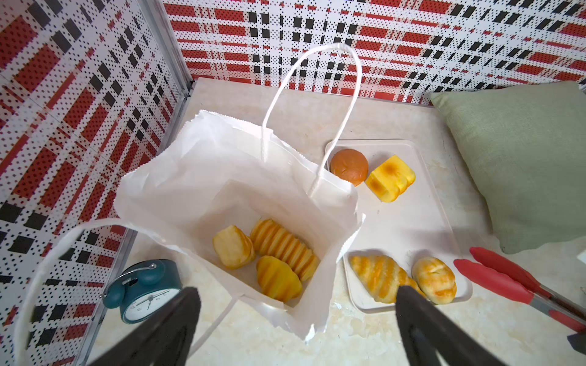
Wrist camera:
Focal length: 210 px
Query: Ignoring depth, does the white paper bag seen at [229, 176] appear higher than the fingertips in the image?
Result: yes
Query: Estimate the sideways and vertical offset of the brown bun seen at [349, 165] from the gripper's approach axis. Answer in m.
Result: right: 0.125 m; down: 0.101 m
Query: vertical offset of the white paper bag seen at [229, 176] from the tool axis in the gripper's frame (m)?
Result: down: 0.062 m
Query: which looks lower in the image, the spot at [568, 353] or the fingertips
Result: the spot at [568, 353]
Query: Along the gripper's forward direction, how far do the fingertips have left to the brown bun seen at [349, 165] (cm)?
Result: 38.5 cm
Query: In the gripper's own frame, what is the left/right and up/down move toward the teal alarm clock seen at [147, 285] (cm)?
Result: left: 22.6 cm; down: 18.6 cm
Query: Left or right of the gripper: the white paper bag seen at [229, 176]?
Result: left
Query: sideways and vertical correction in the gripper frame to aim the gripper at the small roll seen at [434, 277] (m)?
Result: right: 0.263 m; down: 0.243 m
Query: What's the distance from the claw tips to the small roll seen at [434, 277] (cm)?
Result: 41.4 cm
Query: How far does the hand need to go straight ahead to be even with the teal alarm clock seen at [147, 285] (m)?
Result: 0.149 m
